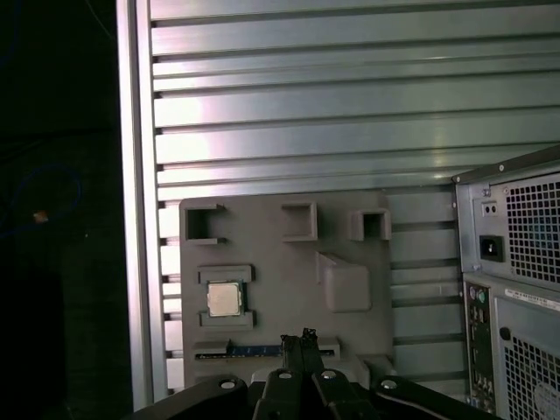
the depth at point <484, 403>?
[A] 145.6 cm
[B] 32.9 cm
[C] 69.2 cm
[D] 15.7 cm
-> [B]
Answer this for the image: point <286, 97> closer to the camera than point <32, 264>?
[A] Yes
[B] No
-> [A]
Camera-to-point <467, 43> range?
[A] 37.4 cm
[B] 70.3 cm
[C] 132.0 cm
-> [A]
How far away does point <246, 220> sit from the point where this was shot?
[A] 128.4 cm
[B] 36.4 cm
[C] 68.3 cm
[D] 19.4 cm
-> [B]
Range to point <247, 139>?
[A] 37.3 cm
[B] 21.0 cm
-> [A]
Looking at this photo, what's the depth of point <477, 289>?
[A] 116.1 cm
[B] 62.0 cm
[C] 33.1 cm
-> [C]
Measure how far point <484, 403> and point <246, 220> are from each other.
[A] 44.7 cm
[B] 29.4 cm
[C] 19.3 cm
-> [B]
